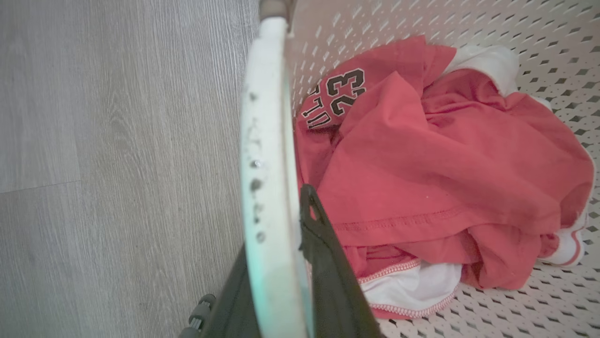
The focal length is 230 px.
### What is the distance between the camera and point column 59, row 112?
~35 centimeters

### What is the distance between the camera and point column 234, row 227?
~36 centimeters

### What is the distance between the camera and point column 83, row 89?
~35 centimeters

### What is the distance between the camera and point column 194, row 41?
~36 centimeters

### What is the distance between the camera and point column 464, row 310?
~15 centimeters

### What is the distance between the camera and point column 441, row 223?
~14 centimeters

